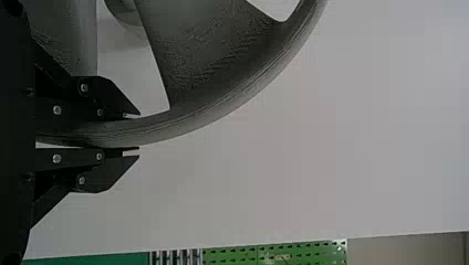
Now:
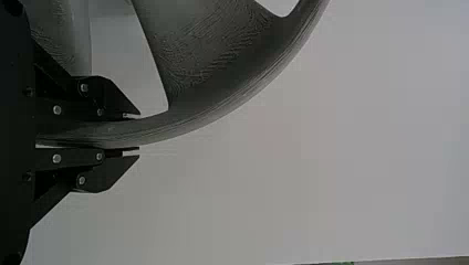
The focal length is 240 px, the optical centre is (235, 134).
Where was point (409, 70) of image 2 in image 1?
[363, 85]
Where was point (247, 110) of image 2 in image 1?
[235, 120]
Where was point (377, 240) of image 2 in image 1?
[343, 222]
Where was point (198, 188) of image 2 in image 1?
[198, 182]
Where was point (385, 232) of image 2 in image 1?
[349, 215]
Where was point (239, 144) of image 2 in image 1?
[230, 146]
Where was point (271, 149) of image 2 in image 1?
[255, 150]
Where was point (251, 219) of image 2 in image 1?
[241, 206]
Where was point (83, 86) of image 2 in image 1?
on the gripper
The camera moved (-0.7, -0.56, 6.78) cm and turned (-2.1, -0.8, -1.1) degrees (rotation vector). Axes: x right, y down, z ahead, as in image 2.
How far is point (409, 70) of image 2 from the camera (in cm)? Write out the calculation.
Match in image 1: (363, 85)
Lens distortion: small
Corrected for the turn = (363, 85) rotated by (2.1, 0.8, 1.1) degrees = (369, 78)
Parallax in x = 369 − 409 = -40 px
Pixels from centre = 369 − 235 = 134 px
Depth = (focal length × move right − pixels from centre × move ahead) ÷ parallax = (240 × (-0.7) − 134 × 6.78) ÷ (-40) = (-168 − 908.52) ÷ (-40) = -1076.52 ÷ (-40) = 26.9 cm
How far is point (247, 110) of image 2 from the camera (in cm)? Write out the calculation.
Match in image 1: (235, 120)
Lens distortion: small
Corrected for the turn = (235, 120) rotated by (2.1, 0.8, 1.1) degrees = (239, 111)
Parallax in x = 239 − 247 = -8 px, too small to triangulate
Depth ≈ 24.7 cm
